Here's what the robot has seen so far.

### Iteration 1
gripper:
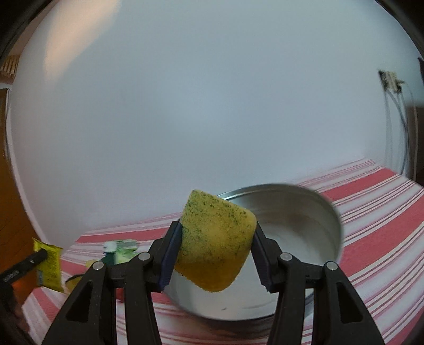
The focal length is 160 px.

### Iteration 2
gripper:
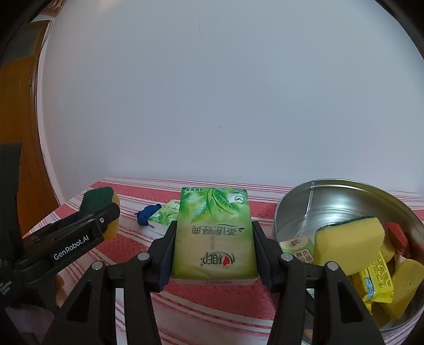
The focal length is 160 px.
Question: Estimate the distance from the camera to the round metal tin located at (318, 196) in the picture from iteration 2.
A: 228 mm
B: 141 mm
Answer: A

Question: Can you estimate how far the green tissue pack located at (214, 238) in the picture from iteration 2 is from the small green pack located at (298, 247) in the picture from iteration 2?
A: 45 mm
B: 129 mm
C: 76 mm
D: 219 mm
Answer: B

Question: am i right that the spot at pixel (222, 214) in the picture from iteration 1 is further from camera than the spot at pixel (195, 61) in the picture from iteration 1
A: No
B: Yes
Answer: A

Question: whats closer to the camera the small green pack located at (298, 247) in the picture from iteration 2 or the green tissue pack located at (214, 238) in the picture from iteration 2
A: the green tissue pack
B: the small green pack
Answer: A

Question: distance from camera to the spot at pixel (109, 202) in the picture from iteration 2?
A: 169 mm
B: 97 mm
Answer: A

